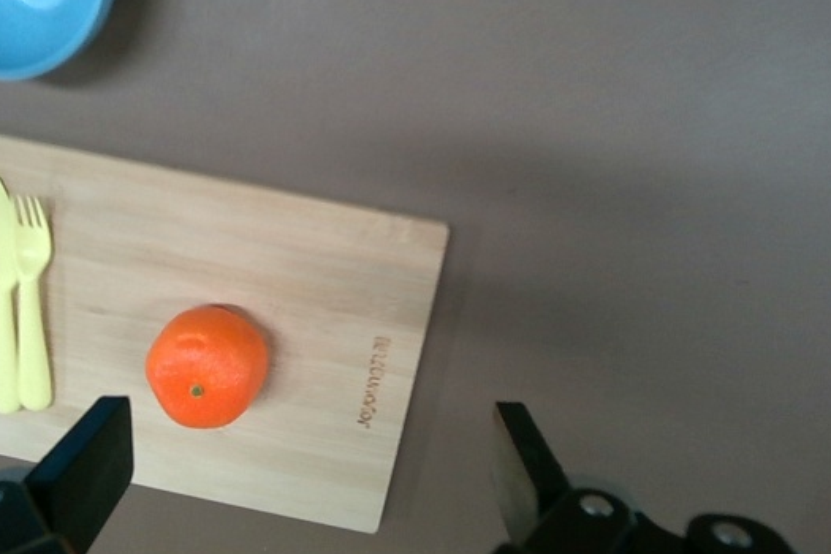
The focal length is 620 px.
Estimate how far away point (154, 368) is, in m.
0.372
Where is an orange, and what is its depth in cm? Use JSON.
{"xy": [208, 364], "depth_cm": 36.6}
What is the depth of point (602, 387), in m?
0.430
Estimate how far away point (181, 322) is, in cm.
38.3
